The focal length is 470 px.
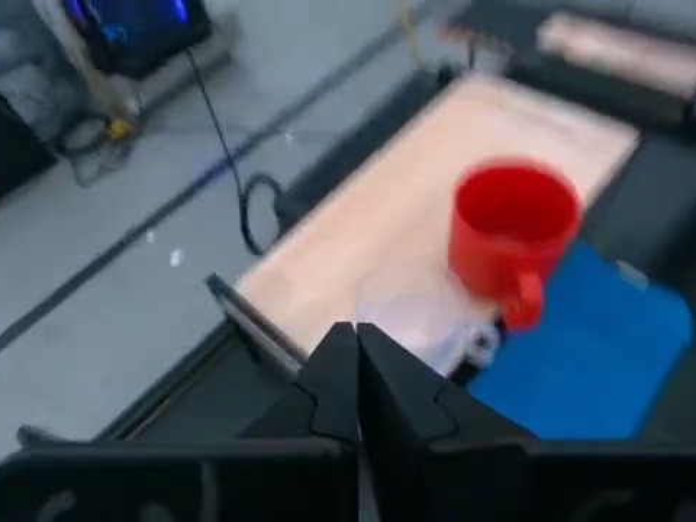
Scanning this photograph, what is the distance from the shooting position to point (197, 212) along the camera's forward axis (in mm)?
1811

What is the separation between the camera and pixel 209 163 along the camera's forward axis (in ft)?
6.48

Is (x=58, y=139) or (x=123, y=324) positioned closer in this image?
(x=123, y=324)

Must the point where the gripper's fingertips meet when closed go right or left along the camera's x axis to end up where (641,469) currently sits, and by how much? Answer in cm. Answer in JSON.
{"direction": "right", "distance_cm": 2.1}

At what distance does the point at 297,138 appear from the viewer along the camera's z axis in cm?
202.2

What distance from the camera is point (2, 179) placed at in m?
1.93

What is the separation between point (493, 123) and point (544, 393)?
0.957ft

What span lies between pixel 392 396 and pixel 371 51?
2.51 meters

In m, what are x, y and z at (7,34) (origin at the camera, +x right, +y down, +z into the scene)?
(-1.486, -0.994, 1.933)

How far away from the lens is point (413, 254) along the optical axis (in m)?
0.44

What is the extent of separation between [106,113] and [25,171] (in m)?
0.48

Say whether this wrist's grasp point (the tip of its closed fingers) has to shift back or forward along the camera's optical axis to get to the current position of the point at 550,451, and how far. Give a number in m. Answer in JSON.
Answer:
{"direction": "back", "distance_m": 0.074}

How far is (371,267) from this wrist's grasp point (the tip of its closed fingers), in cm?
32.4

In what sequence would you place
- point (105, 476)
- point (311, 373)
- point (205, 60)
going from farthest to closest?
1. point (205, 60)
2. point (311, 373)
3. point (105, 476)

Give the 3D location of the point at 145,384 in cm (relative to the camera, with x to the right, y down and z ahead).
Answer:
(-63.4, 38.9, 141.9)

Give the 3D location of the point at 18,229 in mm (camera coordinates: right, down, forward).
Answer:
(-1380, -131, 1852)

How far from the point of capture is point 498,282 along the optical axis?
0.35m

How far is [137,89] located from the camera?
2.12 meters

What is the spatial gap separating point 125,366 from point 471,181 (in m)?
1.42

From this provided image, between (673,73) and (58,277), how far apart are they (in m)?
1.88

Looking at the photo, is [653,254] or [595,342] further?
[653,254]

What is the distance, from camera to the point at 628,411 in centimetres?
47.9

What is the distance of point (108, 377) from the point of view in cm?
144.3

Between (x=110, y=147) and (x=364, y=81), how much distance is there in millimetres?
1219

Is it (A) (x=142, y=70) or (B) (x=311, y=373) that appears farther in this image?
(A) (x=142, y=70)

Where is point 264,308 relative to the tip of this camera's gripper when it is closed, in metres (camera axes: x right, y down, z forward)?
(-0.077, 0.022, 0.307)

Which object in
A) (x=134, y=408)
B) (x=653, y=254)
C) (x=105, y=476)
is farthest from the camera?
(x=653, y=254)
